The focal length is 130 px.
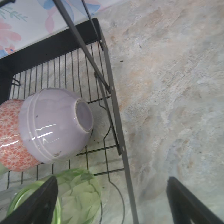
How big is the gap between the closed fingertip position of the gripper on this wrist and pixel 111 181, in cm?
14.1

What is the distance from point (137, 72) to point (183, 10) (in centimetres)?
17.8

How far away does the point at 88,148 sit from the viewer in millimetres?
250

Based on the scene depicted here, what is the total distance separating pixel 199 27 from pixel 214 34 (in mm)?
33

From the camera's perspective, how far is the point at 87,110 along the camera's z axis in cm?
20.0

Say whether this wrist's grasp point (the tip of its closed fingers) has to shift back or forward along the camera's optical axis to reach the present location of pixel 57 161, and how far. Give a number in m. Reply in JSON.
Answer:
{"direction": "forward", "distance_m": 0.083}

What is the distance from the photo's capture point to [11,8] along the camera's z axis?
1.162 feet

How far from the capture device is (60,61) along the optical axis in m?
0.348

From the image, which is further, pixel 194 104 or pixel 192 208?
pixel 194 104

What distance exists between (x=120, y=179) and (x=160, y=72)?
0.209 m

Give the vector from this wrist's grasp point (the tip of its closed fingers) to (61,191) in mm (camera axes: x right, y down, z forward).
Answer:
(-55, 32, 46)

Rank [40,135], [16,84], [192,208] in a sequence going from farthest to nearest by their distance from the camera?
1. [16,84]
2. [40,135]
3. [192,208]

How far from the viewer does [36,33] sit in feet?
1.381

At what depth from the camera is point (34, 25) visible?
400mm

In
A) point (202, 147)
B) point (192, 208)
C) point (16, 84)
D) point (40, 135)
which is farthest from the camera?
point (16, 84)

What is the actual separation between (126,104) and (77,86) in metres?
0.131

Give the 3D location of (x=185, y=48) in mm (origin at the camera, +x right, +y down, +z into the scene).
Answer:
(151, -123, 259)

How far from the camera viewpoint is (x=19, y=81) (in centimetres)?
34.8

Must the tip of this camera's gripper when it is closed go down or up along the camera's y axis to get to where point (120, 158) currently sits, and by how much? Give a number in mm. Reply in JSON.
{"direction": "down", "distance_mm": 28}

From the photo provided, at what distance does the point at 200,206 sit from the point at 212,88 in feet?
0.727

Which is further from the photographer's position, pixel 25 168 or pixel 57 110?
pixel 25 168

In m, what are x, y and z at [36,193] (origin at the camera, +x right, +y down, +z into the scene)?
(-0.046, 0.046, 0.076)

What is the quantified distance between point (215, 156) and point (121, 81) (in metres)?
0.205

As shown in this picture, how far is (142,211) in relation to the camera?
195 millimetres

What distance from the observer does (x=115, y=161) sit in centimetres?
22.8

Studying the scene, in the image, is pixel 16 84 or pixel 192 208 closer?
pixel 192 208

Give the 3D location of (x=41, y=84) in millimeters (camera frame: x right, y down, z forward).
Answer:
(-188, -70, 333)
